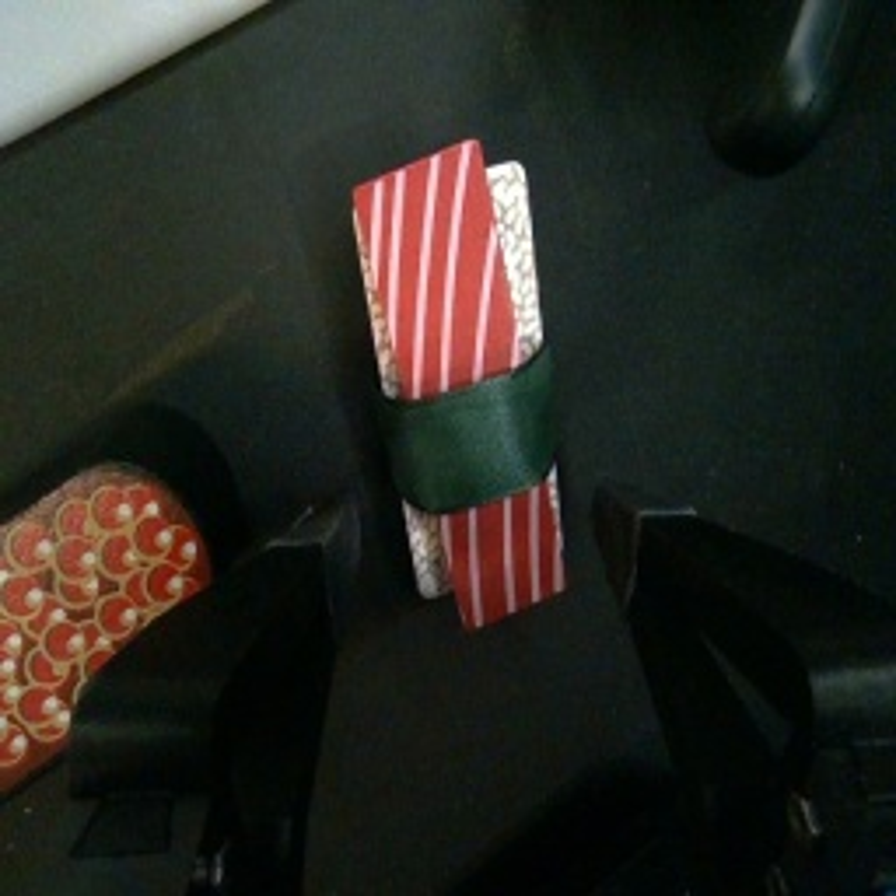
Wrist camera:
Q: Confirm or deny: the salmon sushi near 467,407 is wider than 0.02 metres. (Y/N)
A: Y.
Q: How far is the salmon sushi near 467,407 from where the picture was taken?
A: About 0.109 metres.
